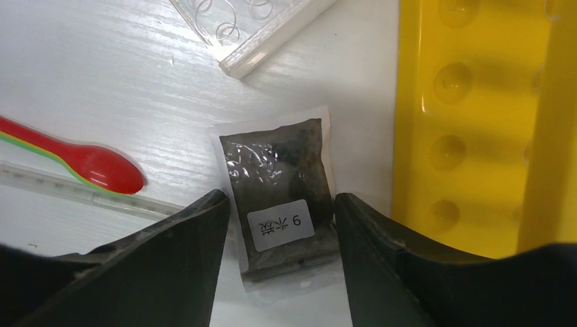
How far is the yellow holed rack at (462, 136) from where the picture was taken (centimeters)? 13.4 cm
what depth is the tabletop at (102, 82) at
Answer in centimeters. 13.9 cm
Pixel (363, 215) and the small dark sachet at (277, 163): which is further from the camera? The small dark sachet at (277, 163)
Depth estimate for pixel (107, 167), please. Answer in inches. 5.6 in
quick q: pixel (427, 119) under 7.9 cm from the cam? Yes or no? No
